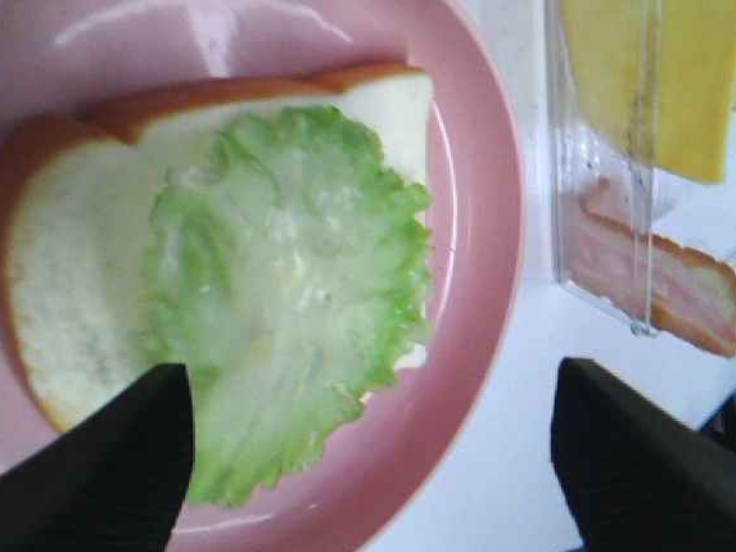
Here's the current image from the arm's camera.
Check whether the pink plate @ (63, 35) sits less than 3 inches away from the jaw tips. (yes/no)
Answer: no
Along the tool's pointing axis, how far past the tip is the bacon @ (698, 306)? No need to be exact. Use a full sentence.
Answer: Looking down the gripper's axis, the fingertips are behind the bacon @ (698, 306) by 5 inches.
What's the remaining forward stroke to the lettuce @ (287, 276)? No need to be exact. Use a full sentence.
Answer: Moving straight along its axis, the tool tip reaches the level of the lettuce @ (287, 276) after 3 inches.
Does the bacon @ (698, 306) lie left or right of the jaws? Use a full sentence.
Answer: In the photo, the bacon @ (698, 306) is found to the right of the gripper.
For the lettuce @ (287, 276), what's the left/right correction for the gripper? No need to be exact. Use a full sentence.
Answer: The left/right displacement of the lettuce @ (287, 276) relative to the tool tip is 1 inch to the left.
